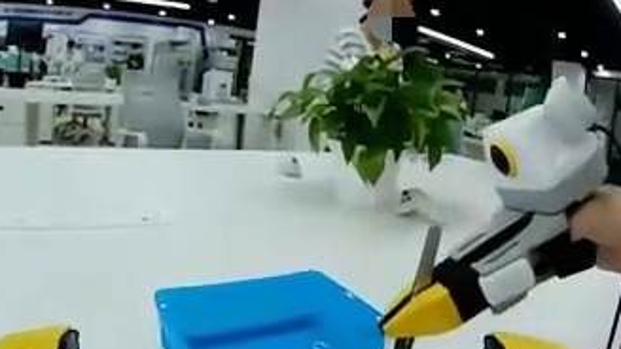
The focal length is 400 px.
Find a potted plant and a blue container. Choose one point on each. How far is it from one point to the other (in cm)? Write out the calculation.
Potted plant: pixel (390, 105), depth ≈ 73.3 cm
Blue container: pixel (256, 346), depth ≈ 32.1 cm
Difference across the image ≈ 33.5 cm
Depth difference = 73.3 − 32.1 = 41.2 cm
Straight-line distance = √(difference across the image² + depth difference²) = √(33.5² + 41.2²) = 53.1 cm
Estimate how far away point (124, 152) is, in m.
1.051
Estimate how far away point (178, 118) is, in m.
2.437
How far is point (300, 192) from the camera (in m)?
0.875
